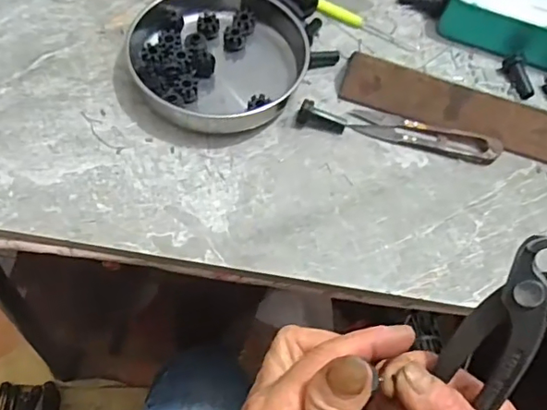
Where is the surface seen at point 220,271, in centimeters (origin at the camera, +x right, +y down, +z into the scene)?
(-3.9, 4.8, 36.8)

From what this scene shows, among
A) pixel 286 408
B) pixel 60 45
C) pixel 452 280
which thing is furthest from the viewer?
pixel 60 45

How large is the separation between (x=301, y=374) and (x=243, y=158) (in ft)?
0.692

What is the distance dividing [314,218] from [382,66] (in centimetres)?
14.5

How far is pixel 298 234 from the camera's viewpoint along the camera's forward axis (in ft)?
1.273

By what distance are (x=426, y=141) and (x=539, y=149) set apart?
3.60 inches

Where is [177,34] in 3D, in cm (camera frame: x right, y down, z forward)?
(-8.3, -13.9, 46.1)

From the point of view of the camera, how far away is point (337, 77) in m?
0.476

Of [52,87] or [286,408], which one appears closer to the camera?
[286,408]

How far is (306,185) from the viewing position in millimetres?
410

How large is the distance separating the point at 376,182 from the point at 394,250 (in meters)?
0.059

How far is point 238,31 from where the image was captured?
1.539ft

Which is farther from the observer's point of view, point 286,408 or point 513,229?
point 513,229

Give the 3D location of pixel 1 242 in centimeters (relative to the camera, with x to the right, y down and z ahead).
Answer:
(-19.3, 2.7, 35.4)

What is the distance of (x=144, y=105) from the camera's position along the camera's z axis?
42.7 centimetres

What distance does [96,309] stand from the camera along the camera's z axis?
0.929 meters

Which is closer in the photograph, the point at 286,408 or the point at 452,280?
the point at 286,408

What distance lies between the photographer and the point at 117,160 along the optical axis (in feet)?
1.291

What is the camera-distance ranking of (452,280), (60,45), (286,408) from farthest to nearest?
(60,45) > (452,280) > (286,408)

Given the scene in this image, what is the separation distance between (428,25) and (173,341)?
719 mm

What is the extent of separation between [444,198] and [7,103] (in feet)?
1.138

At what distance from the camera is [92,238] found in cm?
35.7

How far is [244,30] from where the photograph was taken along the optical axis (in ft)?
1.549
